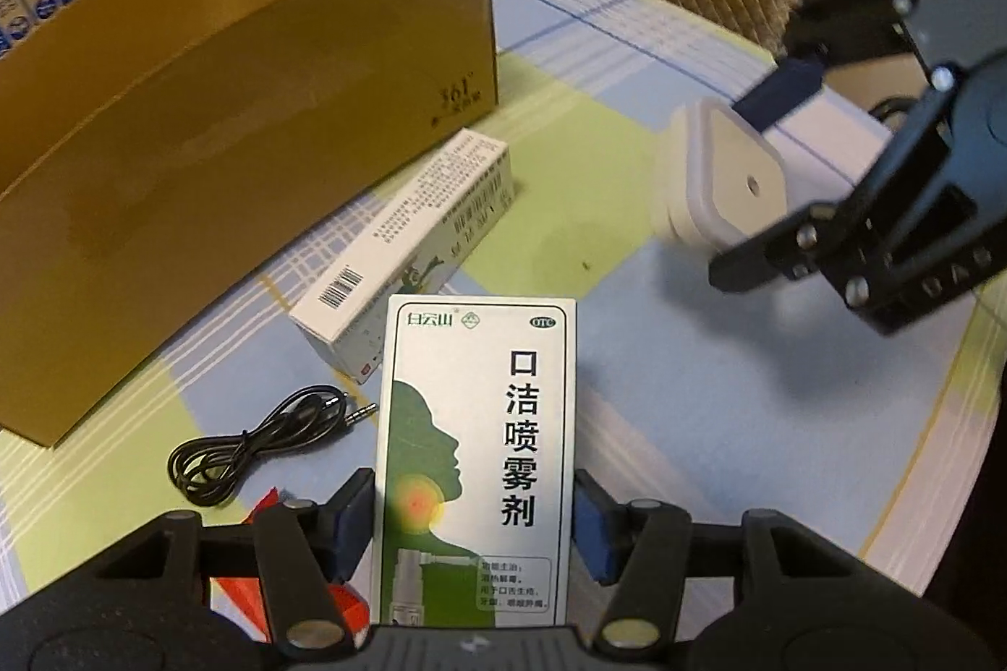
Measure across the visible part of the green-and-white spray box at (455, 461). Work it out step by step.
True size ≈ 5.3 cm
Edges: (376, 460), (573, 464)
Apparent size = √((573 − 376)² + (464 − 460)²) = 197 px
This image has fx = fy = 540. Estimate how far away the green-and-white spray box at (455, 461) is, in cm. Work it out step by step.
Depth = focal length × true size ÷ apparent size = 540 × 5.3 ÷ 197 = 14.5 cm
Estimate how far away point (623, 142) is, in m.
0.280
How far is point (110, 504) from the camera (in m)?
0.209
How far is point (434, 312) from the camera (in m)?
0.154
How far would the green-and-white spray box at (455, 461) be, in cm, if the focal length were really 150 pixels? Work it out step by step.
Depth = focal length × true size ÷ apparent size = 150 × 5.3 ÷ 197 = 4.0 cm
